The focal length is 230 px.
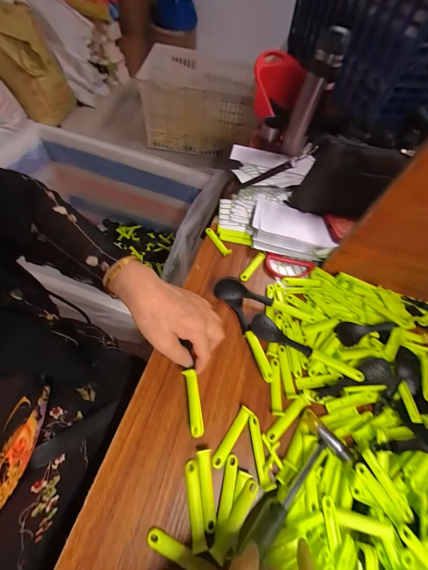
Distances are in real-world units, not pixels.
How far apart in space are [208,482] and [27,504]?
0.200m

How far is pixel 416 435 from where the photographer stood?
315 millimetres

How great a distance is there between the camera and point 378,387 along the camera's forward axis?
34.4 cm

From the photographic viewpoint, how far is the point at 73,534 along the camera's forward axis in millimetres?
240

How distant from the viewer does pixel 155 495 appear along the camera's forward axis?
261mm

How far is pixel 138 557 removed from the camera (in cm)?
23.7

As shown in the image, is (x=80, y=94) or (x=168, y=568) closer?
(x=168, y=568)

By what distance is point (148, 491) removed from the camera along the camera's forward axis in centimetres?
26.2

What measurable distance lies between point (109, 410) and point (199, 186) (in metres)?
0.824

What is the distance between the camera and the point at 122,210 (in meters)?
1.172

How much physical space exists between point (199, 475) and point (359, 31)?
1239 mm

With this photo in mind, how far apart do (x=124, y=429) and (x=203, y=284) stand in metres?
0.238

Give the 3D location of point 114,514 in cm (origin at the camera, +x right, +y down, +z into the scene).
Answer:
(-10.7, 24.8, 25.0)

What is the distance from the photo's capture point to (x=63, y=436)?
28.8cm

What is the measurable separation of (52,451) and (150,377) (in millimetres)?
136

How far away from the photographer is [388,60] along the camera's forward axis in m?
0.694

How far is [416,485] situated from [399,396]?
0.339 ft

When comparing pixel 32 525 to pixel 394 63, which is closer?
pixel 32 525

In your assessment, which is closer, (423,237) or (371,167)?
(423,237)

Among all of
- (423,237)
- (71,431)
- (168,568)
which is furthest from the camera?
(423,237)

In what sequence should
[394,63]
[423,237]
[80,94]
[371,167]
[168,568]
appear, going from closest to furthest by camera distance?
1. [168,568]
2. [423,237]
3. [371,167]
4. [394,63]
5. [80,94]

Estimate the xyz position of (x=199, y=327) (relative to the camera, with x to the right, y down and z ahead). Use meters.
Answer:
(-0.018, 0.052, 0.282)

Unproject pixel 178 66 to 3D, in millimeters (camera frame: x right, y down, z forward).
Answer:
(-229, -1402, 1477)
